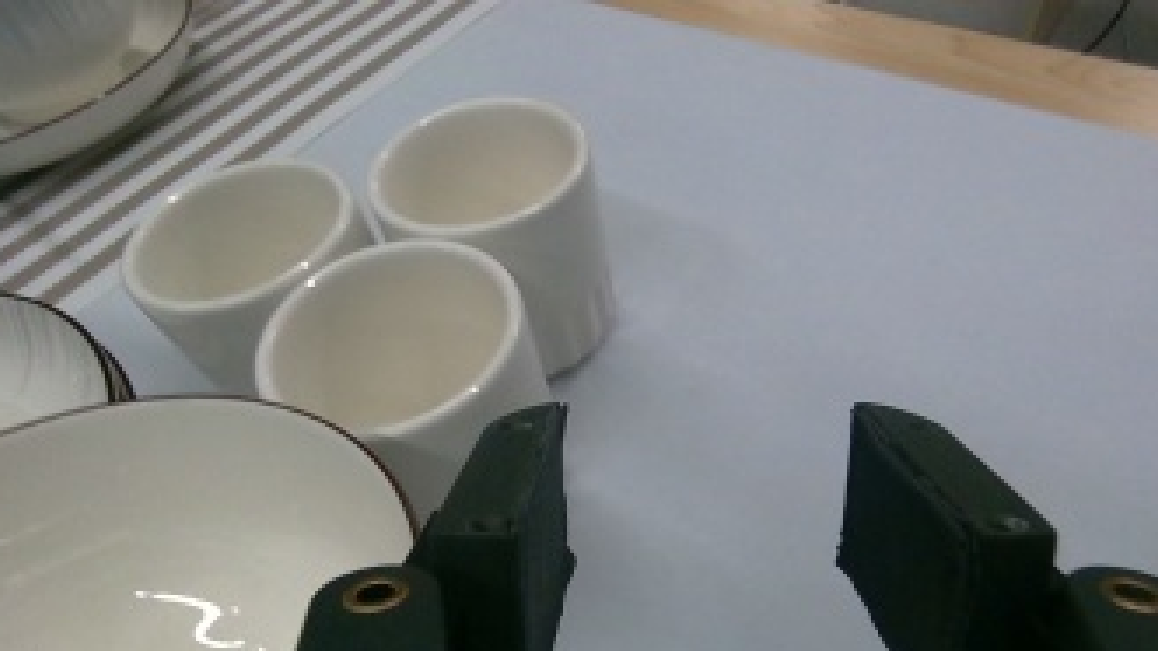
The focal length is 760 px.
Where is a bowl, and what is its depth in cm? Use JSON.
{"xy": [12, 365], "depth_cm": 24.9}
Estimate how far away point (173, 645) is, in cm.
16.5
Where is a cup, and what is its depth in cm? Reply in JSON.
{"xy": [243, 236], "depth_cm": 23.4}
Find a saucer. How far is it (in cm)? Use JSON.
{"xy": [5, 148], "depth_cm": 31.9}
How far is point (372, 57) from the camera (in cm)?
39.2
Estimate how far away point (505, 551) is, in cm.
7.3
